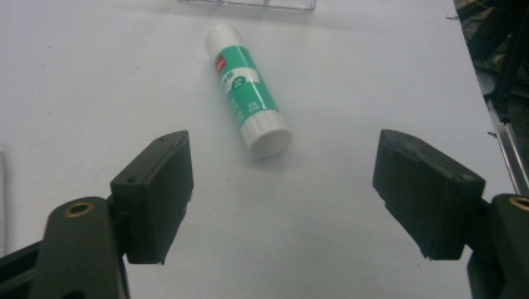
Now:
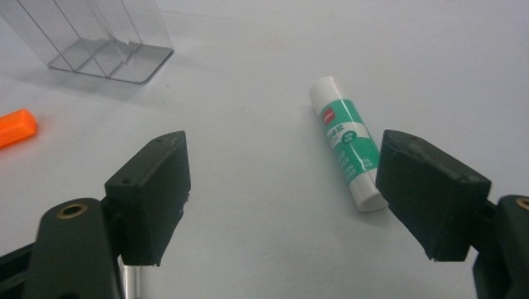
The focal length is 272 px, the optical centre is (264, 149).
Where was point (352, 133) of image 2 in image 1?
[241, 79]
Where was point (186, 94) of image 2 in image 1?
[70, 56]
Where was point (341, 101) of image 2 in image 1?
[233, 48]
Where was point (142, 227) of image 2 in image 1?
on the gripper
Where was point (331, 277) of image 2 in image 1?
[222, 227]
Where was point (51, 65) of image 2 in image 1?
out of view
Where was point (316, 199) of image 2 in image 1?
[211, 152]
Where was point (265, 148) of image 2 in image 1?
[158, 106]
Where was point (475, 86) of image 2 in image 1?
[373, 31]
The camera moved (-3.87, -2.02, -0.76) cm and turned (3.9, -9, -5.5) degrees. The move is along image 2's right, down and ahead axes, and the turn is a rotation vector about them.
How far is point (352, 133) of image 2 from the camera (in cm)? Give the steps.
Match in image 1: (241, 79)
Lens distortion: small
Corrected for the turn = (241, 79) rotated by (-3.9, 9, 5.5) degrees = (290, 99)
Shift in x = 290 - 352 = -62 px
Pixels from centre = 290 - 264 = 26 px
Depth = (focal length × move right - pixels from centre × move ahead) / shift = (272 × (-3.87) - 26 × (-0.76)) / (-62) = (-1052.64 - (-19.76)) / (-62) = -1032.88 / (-62) = 16.7 cm
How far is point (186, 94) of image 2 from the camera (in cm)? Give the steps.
Match in image 1: (70, 56)
Lens distortion: small
Corrected for the turn = (70, 56) rotated by (-3.9, 9, 5.5) degrees = (139, 69)
Shift in x = 139 - 186 = -47 px
Pixels from centre = 139 - 264 = -125 px
Depth = (focal length × move right - pixels from centre × move ahead) / shift = (272 × (-3.87) - (-125) × (-0.76)) / (-47) = (-1052.64 - 95) / (-47) = -1147.64 / (-47) = 24.4 cm
